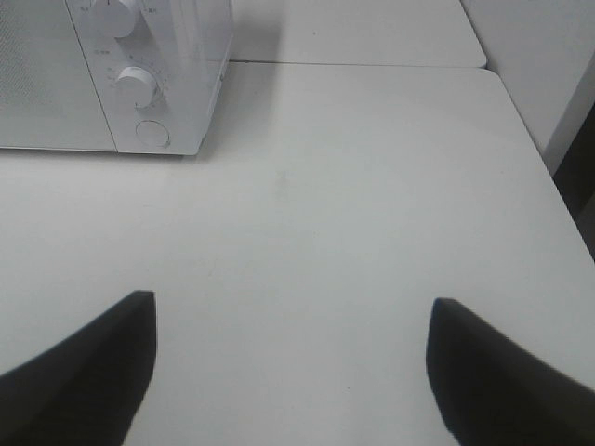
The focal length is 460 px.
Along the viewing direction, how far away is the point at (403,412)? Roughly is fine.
That's 34 cm.
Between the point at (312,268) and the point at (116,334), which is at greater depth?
The point at (312,268) is deeper.
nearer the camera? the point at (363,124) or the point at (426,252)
The point at (426,252) is closer.
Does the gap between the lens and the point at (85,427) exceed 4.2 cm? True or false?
True
